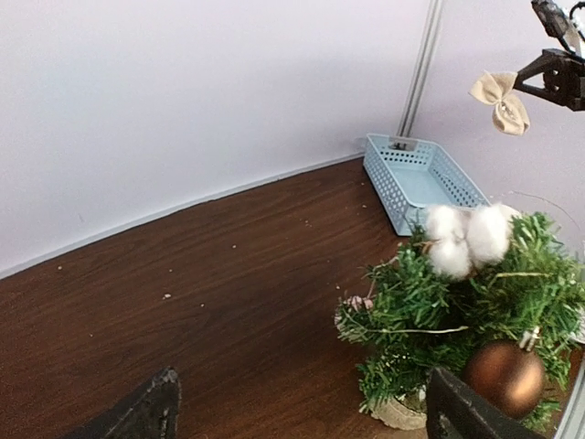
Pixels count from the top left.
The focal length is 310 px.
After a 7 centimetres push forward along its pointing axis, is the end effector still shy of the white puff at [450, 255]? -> yes
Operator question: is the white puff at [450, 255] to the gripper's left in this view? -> no
